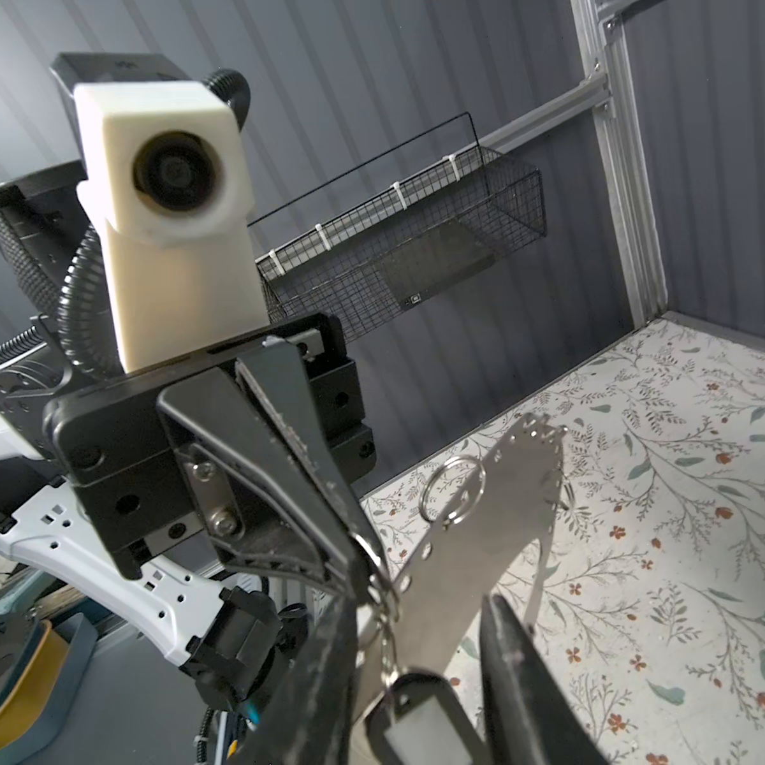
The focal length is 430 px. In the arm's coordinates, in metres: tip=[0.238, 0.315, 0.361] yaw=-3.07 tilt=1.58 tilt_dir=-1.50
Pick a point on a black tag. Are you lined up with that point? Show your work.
Black tag: pixel (417, 726)
Going straight down, the gripper lands at: (434, 653)
Offset right in the picture ~ -0.008 m
Offset up in the picture ~ -0.008 m
Picture right, in the arm's axes = (cos(yaw), sin(yaw)) = (cos(-3.07), sin(-3.07)) = (-0.997, -0.072)
Picture up, in the arm's axes = (-sin(yaw), cos(yaw)) = (0.072, -0.997)
Move = offset right * picture right + offset up * picture up = -0.008 * (-0.997, -0.072) + (-0.008) * (0.072, -0.997) = (0.007, 0.009) m
Target = tip + move = (0.238, 0.315) + (0.007, 0.009) = (0.245, 0.324) m
Distance to move = sqrt(0.007**2 + 0.009**2) = 0.011 m
Lined up (within 0.02 m)? 0.011 < 0.02, so yes
